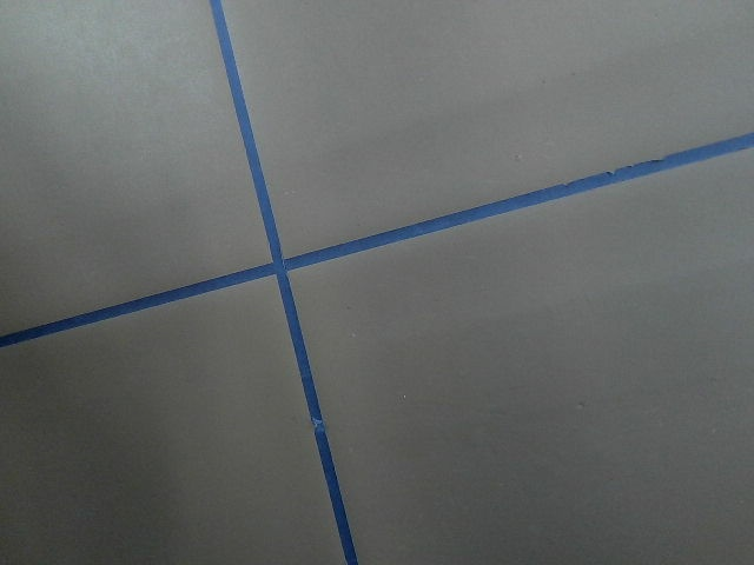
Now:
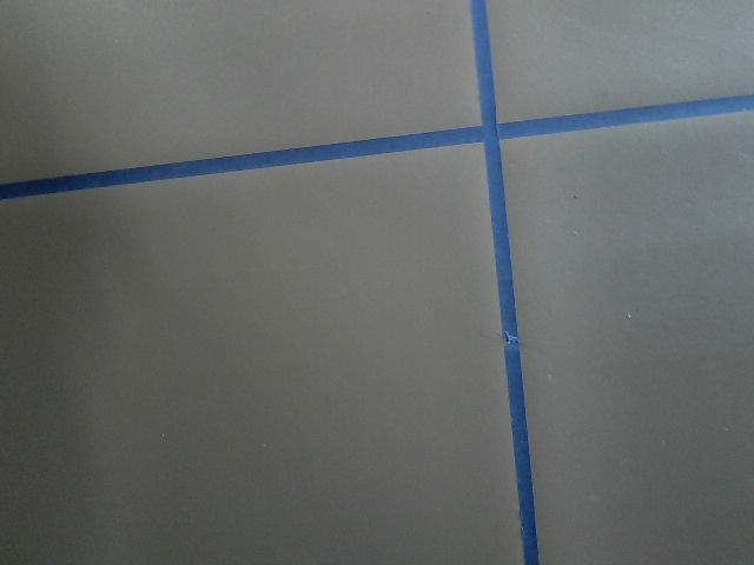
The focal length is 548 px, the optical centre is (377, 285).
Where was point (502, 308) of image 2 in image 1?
[308, 399]
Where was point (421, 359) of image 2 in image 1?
[254, 444]
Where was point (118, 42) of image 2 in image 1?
[31, 239]
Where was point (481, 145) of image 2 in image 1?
[274, 277]
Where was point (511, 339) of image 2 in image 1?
[318, 423]
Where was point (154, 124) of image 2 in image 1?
[59, 291]
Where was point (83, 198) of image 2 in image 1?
[21, 347]
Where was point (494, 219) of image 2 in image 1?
[291, 331]
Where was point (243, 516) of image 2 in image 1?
out of view
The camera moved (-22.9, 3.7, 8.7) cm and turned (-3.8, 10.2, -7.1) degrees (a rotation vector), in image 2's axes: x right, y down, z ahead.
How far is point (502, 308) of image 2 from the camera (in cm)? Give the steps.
In image 1: (308, 399)
Lens distortion: small
With the camera's turn undone = (308, 399) rotated by (3.8, -10.2, 7.1) degrees = (195, 350)
Shift in x = 195 - 502 = -307 px
Pixels from centre = 195 - 377 = -182 px
Depth = (focal length * move right - pixels from centre * move ahead) / shift = (548 * (-22.9) - (-182) * 8.7) / (-307) = (-12549.2 - (-1583.4)) / (-307) = -10965.8 / (-307) = 35.7 cm
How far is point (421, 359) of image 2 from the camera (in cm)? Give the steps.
In image 1: (254, 444)
Lens distortion: small
With the camera's turn undone = (254, 444) rotated by (3.8, -10.2, 7.1) degrees = (131, 390)
Shift in x = 131 - 421 = -290 px
Pixels from centre = 131 - 377 = -246 px
Depth = (focal length * move right - pixels from centre * move ahead) / shift = (548 * (-22.9) - (-246) * 8.7) / (-290) = (-12549.2 - (-2140.2)) / (-290) = -10409 / (-290) = 35.9 cm
